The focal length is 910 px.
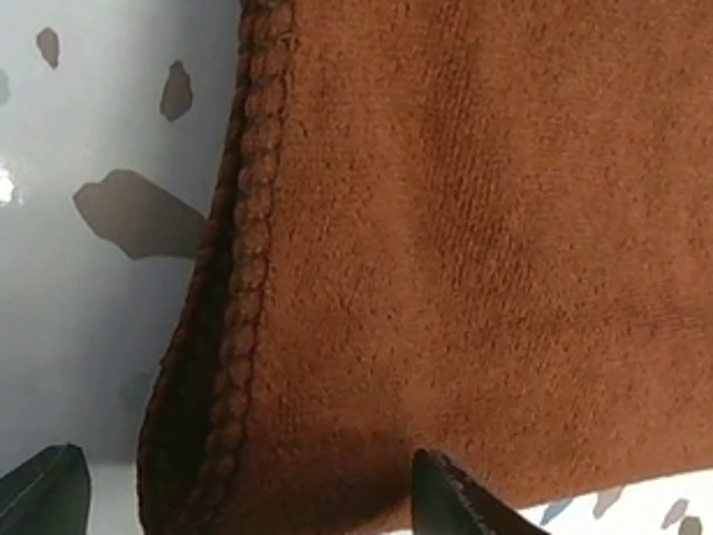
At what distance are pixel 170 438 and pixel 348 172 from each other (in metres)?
0.049

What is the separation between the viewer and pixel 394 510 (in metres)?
0.163

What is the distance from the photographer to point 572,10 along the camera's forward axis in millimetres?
154

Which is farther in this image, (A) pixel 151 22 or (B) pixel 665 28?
(B) pixel 665 28

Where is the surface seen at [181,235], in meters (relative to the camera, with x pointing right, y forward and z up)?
(-0.028, 0.144, 0.005)

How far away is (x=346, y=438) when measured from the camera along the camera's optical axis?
150mm

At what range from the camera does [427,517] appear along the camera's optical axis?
130mm

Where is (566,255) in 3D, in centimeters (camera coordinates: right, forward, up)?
(3.9, 17.1, 0.2)

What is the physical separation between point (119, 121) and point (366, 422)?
0.208 feet

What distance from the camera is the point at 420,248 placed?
0.494 ft

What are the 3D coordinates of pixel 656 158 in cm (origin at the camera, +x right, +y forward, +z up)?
(5.7, 17.7, 2.0)

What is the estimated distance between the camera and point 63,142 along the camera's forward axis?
0.423 feet

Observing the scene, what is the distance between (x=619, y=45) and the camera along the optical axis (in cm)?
16.2

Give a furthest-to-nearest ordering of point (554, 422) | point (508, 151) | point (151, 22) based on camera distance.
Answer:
point (554, 422)
point (508, 151)
point (151, 22)

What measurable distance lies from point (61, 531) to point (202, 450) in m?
0.024

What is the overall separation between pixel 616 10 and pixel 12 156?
10.3 cm

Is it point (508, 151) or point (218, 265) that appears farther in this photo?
point (508, 151)

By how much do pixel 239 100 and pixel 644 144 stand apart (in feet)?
0.276

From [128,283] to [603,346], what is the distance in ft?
0.314

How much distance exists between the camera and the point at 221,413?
13.3 cm

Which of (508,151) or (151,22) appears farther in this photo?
(508,151)

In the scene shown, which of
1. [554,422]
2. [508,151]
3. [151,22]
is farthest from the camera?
[554,422]

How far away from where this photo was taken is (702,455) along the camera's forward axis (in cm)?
21.9
